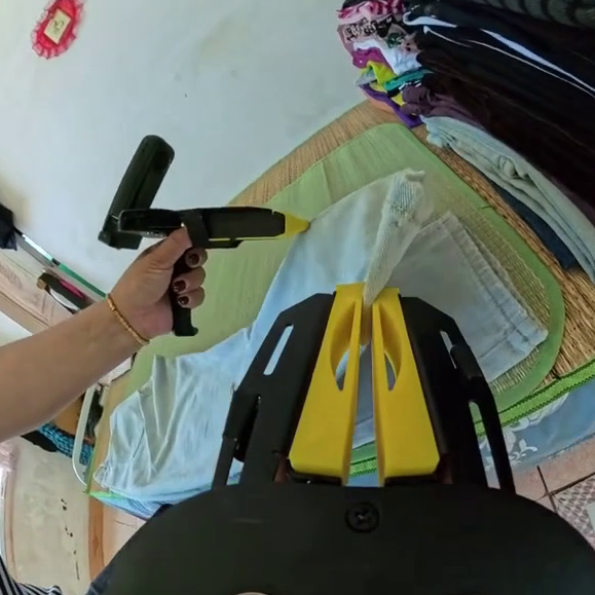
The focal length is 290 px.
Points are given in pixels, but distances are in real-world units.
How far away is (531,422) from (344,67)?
927 millimetres

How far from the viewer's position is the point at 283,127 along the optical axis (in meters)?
0.82

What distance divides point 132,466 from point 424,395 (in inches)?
27.27

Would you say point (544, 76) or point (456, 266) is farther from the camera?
point (456, 266)

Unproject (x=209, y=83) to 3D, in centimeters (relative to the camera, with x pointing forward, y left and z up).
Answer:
(70.7, 29.4, 61.6)

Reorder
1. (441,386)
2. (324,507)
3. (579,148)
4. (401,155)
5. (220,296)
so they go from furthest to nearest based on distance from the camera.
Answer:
(220,296) > (401,155) > (579,148) > (441,386) > (324,507)

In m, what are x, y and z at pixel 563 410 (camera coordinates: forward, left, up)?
(0.141, -0.192, -0.088)

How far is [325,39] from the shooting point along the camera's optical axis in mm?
612

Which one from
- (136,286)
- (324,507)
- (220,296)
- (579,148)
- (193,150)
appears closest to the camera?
(324,507)

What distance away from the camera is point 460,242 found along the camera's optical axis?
0.27m

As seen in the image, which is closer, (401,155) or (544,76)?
(544,76)

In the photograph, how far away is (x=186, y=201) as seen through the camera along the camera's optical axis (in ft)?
3.26

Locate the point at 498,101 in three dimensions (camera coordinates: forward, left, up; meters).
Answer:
(0.188, -0.180, 0.191)

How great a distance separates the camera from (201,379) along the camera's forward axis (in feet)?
1.61

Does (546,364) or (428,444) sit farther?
(546,364)

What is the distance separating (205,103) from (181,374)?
0.75m

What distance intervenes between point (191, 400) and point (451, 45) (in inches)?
24.95

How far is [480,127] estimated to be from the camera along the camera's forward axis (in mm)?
230

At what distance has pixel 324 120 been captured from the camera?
0.80 m

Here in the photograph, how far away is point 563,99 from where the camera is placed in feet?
0.38

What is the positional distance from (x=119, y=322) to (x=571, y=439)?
0.43m

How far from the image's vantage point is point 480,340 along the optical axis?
0.20 m

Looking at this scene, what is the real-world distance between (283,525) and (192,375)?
52.5 centimetres
